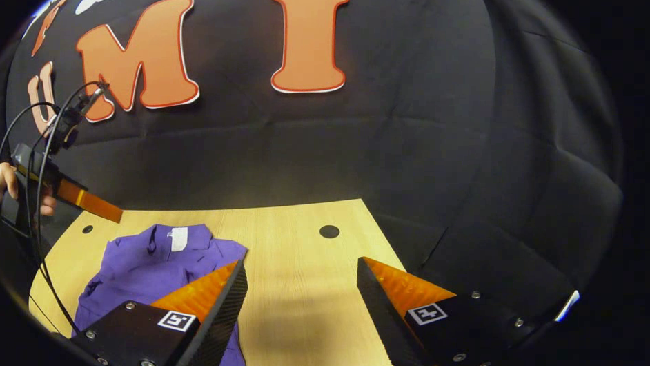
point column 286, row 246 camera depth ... 52 centimeters
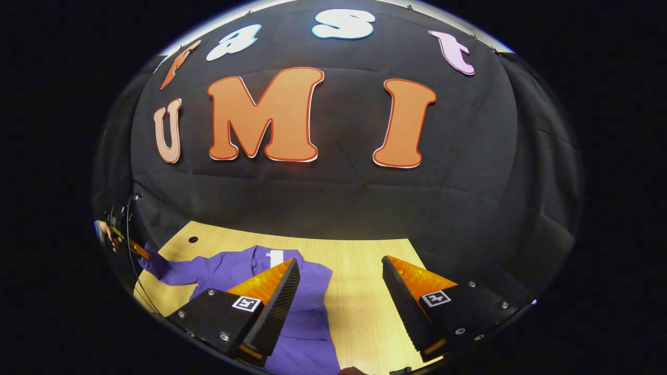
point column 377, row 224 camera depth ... 62 centimeters
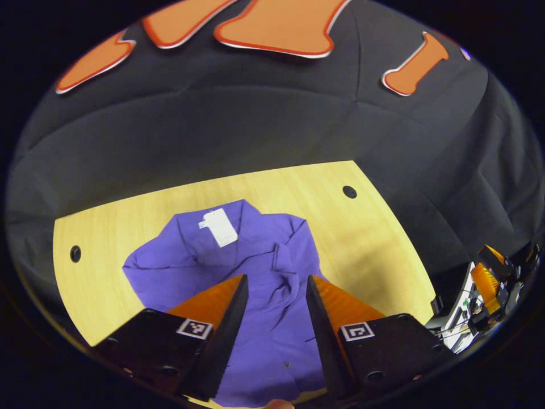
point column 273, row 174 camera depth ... 56 centimeters
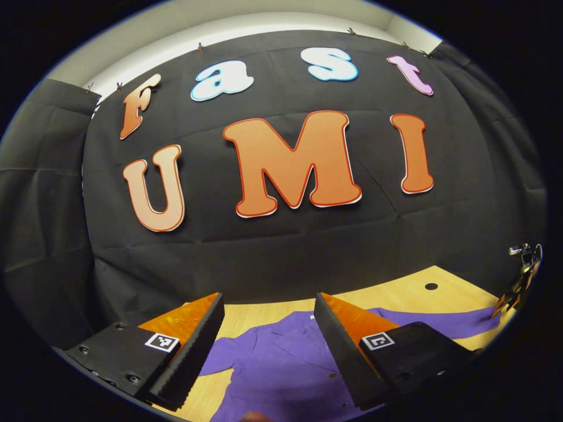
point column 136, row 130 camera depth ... 53 centimeters
